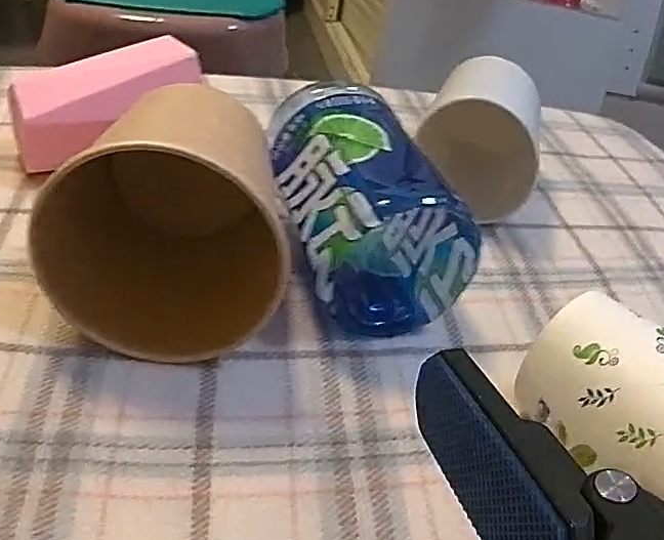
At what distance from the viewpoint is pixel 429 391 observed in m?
0.114

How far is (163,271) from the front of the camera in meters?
0.260

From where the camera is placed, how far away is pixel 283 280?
0.209m

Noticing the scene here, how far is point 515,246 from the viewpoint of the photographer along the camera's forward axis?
0.337 metres

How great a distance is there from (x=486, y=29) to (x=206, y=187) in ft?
3.945

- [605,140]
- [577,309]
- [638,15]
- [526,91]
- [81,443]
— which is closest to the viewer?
[81,443]

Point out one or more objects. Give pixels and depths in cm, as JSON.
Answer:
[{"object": "plain white cup", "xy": [484, 138], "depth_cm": 31.9}, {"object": "pink block", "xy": [99, 97], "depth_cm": 28.9}, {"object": "brown paper cup", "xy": [161, 231], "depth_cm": 27.9}, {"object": "blue plastic cup", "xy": [371, 210], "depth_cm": 22.6}, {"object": "plaid-covered table", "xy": [79, 476], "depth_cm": 18.1}]

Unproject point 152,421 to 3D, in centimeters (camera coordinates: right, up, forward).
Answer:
(-5.9, -5.3, 20.6)

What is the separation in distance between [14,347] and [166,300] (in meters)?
0.063

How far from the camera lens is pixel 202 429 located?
8.21 inches

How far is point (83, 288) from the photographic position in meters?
0.223

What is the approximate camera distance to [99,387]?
0.211 meters

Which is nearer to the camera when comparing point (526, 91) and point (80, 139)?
point (80, 139)

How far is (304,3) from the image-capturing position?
7.758ft

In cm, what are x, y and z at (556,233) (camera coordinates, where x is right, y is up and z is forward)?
(13.4, 1.7, 35.7)

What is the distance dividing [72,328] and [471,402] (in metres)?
0.177

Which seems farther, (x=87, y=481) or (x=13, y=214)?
(x=13, y=214)

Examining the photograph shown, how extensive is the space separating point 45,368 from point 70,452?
0.039 meters
